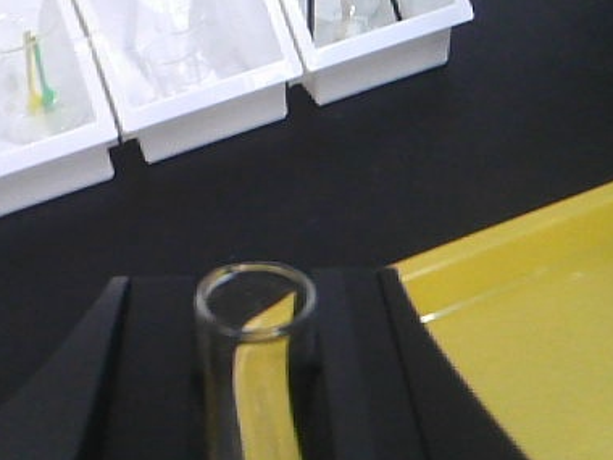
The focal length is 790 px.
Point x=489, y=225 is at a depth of 56 cm.
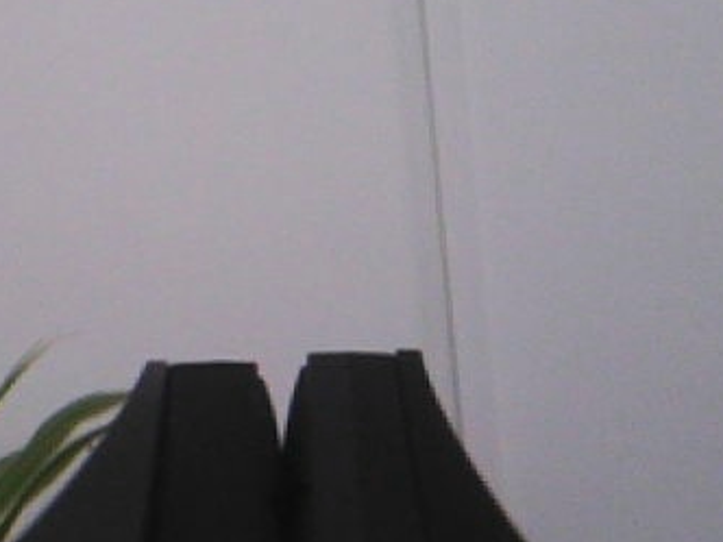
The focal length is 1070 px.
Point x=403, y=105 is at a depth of 77 cm.
